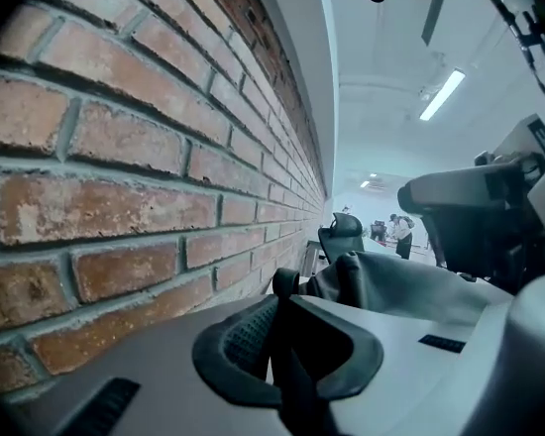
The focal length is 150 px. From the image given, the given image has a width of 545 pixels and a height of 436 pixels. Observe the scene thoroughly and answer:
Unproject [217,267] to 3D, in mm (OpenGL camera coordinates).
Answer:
(-88, -78, -226)

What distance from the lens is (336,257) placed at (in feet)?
2.778

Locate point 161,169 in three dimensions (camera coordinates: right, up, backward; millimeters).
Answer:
(-110, 48, -127)

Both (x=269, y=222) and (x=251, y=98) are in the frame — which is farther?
(x=269, y=222)

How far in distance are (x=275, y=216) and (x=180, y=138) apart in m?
0.344

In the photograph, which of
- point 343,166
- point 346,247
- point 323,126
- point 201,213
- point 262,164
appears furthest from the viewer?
point 343,166

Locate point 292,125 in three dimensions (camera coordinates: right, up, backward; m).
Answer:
(0.068, 0.329, -0.481)

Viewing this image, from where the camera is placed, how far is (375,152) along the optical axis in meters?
2.367

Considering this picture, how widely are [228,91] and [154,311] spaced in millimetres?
303

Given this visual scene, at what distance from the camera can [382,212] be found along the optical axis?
11.325 feet

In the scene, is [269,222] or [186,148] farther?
[269,222]

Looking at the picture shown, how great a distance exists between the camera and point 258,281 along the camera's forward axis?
0.385 m

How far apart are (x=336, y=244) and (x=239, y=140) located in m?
0.844

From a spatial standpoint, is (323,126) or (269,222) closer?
(269,222)

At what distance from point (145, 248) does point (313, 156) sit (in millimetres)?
1014

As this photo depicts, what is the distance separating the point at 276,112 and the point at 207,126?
26.1cm

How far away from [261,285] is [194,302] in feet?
0.830

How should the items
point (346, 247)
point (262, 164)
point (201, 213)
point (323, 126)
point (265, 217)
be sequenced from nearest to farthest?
point (201, 213) < point (262, 164) < point (265, 217) < point (323, 126) < point (346, 247)

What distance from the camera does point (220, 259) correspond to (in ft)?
0.763

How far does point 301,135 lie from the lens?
601 mm

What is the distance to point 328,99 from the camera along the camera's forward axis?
44.9cm

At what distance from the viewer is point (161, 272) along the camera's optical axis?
0.136 m

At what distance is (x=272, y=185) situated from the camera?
0.400 metres
